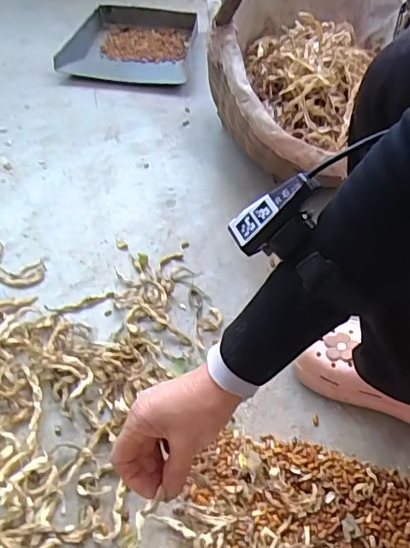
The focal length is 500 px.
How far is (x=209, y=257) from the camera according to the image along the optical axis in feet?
2.784

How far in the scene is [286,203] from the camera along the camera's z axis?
34.6 centimetres

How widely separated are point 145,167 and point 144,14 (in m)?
0.531

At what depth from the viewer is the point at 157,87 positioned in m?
1.130

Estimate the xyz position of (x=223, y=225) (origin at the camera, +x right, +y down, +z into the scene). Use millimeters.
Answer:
(35, -85, 886)

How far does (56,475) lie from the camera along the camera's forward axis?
641mm

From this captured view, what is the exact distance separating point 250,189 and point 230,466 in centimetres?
50.9

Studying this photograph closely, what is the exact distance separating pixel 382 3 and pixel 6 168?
780mm

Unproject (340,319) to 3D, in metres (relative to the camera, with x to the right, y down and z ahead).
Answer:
(0.100, 0.033, 0.361)

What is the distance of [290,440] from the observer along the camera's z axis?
652 mm

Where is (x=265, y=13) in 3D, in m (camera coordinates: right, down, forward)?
(0.133, -0.563, 1.069)

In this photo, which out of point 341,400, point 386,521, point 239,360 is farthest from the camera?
point 341,400

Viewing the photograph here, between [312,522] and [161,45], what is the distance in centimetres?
109.2

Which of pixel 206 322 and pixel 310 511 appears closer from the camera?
pixel 310 511

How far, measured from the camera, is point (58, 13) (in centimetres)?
134.4

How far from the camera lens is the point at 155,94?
44.02 inches

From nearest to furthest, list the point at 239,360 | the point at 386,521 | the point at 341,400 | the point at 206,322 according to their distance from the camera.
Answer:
1. the point at 239,360
2. the point at 386,521
3. the point at 341,400
4. the point at 206,322

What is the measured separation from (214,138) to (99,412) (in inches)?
23.86

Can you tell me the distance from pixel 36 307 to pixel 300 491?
0.469m

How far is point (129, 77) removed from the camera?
1.160 metres

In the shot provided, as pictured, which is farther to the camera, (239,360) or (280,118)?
(280,118)

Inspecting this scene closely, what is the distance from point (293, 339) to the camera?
36.9cm

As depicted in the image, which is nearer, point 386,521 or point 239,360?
point 239,360
